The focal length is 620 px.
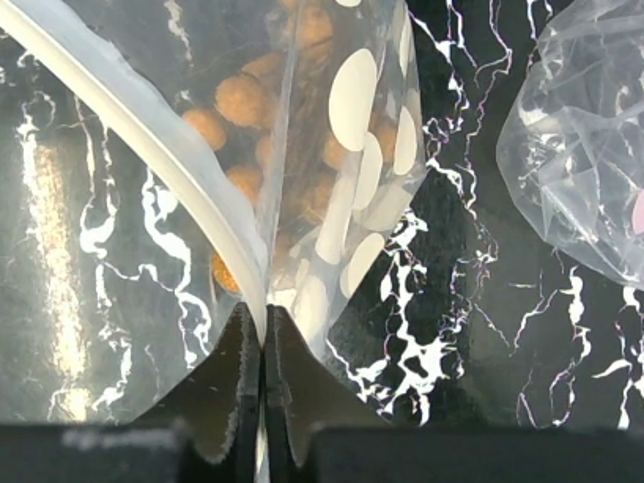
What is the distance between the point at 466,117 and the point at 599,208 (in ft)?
0.365

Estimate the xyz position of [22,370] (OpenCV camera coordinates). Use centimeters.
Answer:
(-18.5, 8.0, 36.7)

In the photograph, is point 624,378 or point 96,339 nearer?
point 96,339

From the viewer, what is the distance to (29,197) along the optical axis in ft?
1.126

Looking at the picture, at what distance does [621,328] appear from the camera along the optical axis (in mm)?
390

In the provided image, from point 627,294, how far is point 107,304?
1.029 feet

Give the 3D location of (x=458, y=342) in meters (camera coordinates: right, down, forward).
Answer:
(0.083, 0.061, 0.384)

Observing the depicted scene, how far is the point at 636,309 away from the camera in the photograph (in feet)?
1.274

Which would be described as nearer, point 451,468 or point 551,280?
point 451,468

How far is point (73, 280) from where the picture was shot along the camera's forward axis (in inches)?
14.04

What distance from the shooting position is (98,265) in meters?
0.356

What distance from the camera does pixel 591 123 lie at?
273mm

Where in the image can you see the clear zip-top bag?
(76, 169)

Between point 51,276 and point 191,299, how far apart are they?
0.085 metres

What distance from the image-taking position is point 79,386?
0.372 metres

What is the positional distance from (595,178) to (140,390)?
0.914ft

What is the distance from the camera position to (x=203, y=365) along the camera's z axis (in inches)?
4.02

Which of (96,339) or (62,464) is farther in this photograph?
(96,339)
